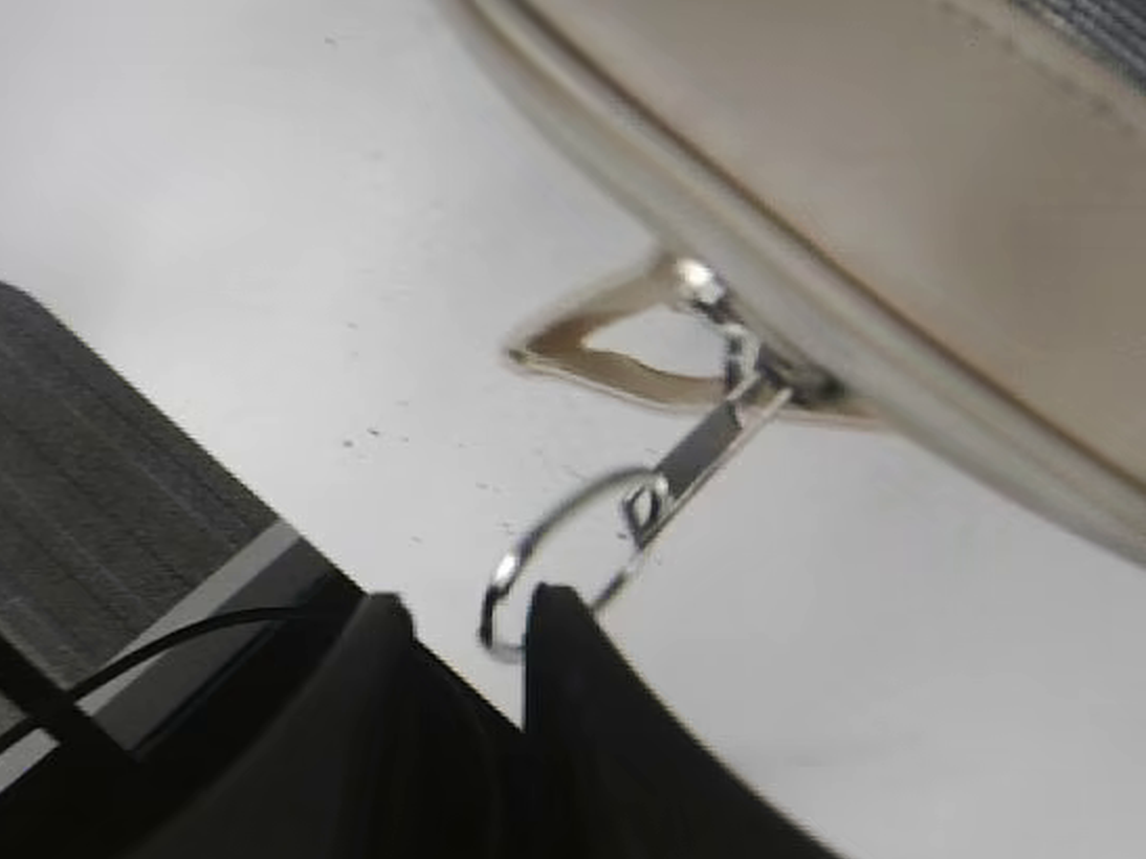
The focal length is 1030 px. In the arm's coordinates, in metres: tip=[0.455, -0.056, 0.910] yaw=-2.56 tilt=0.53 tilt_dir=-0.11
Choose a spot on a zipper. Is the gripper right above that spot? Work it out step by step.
Zipper: at (736, 397)
Going straight down, the gripper lands at: (696, 509)
Error right in the picture ~ 0.010 m
Error up in the picture ~ 0.027 m
Picture right, in the arm's axes = (cos(yaw), sin(yaw)) = (cos(-2.56), sin(-2.56)) = (-0.836, -0.549)
Picture up, in the arm's axes = (-sin(yaw), cos(yaw)) = (0.549, -0.836)
Move = error right * picture right + error up * picture up = 0.010 * (-0.836, -0.549) + 0.027 * (0.549, -0.836) = (0.006, -0.028) m
New position = tip + move = (0.455, -0.056) + (0.006, -0.028) = (0.461, -0.084) m
Distance to move = sqrt(0.006**2 + (-0.028)**2) = 0.029 m
Lined up (within 0.02 m)? 0.029 >= 0.02, so no
